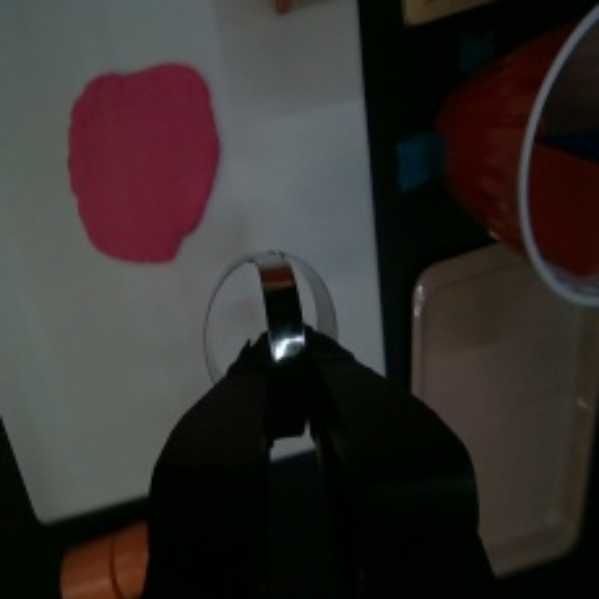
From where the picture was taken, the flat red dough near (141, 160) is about 0.255 meters away.
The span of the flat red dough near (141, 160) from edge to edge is 0.092 meters.
